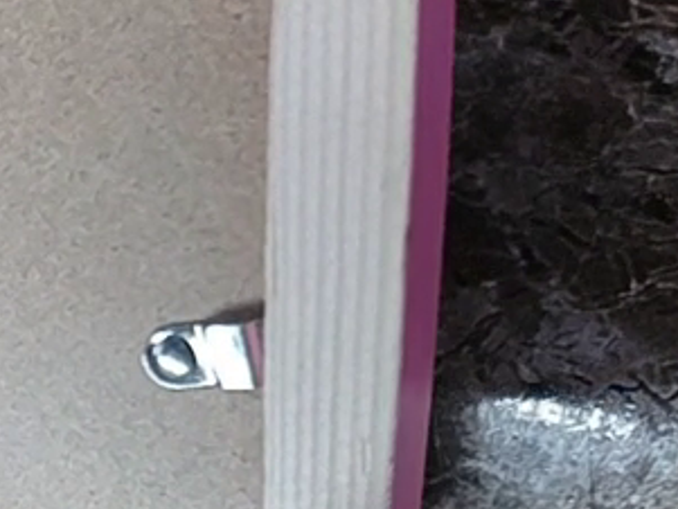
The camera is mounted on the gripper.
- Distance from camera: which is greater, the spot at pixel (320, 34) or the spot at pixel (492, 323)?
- the spot at pixel (492, 323)
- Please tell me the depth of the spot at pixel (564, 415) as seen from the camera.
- 12.0 cm
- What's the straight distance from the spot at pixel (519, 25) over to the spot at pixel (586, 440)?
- 6.7 cm
